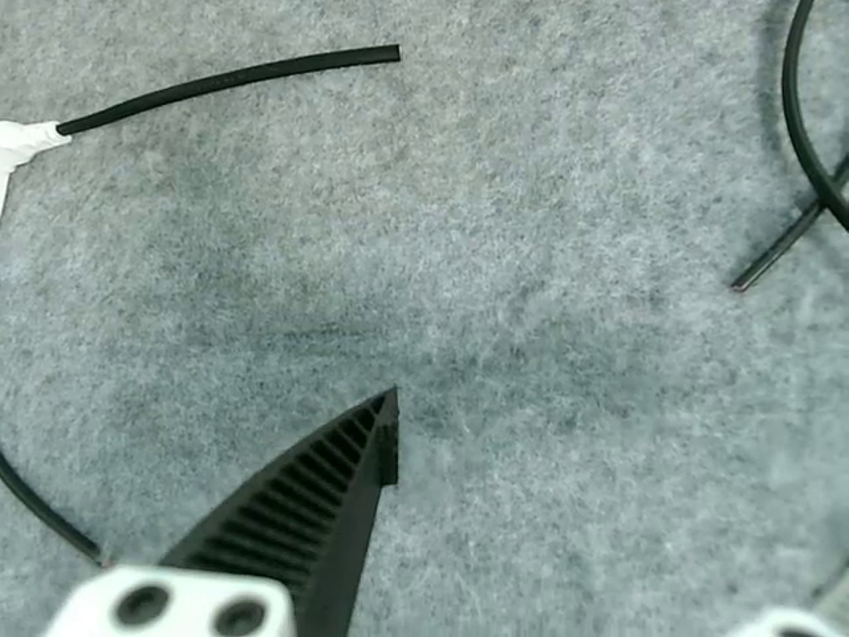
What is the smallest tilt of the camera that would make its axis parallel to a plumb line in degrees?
20
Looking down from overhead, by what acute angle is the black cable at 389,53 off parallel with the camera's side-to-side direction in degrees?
7
